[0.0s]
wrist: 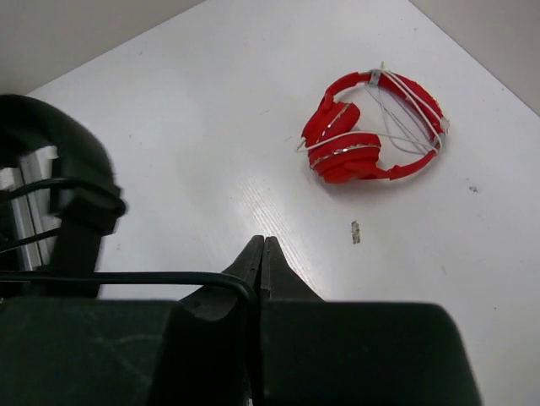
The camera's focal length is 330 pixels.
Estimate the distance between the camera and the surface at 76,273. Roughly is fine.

The surface at 76,273 sits about 13 cm away.

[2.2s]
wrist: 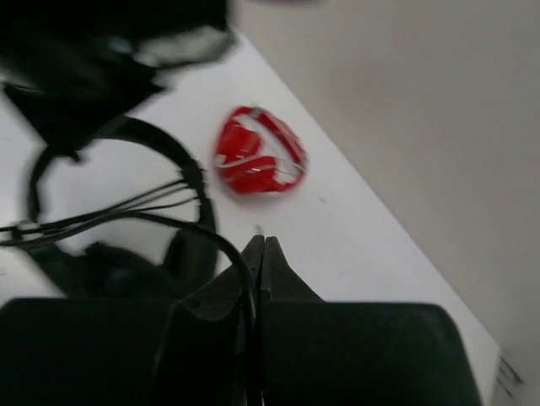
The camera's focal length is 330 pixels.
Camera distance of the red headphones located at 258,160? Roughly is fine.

That's 52 cm.

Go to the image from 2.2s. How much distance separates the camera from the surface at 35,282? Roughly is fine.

38 cm from the camera.

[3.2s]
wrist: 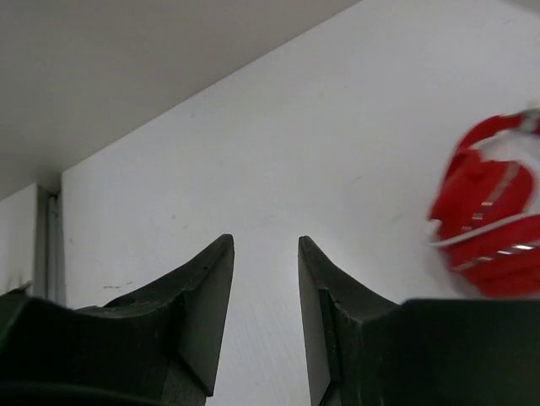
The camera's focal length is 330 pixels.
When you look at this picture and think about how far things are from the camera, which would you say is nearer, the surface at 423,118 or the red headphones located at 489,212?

It looks like the red headphones located at 489,212 is nearer.

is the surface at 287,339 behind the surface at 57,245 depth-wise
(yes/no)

no

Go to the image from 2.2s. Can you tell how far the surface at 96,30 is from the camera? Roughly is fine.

It's about 15 cm away.

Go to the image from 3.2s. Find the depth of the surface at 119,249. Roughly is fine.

The surface at 119,249 sits about 42 cm away.

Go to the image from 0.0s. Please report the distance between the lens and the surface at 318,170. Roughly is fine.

43 cm.

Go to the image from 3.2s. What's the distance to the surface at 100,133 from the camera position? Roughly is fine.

Around 54 cm.

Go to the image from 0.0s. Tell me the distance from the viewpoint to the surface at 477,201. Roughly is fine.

I'd estimate 43 cm.

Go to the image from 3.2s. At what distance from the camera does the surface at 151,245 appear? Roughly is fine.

It's about 41 cm away.

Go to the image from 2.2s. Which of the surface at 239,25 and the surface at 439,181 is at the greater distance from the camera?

That would be the surface at 239,25.

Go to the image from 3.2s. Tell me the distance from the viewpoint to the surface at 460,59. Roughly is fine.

I'd estimate 43 cm.

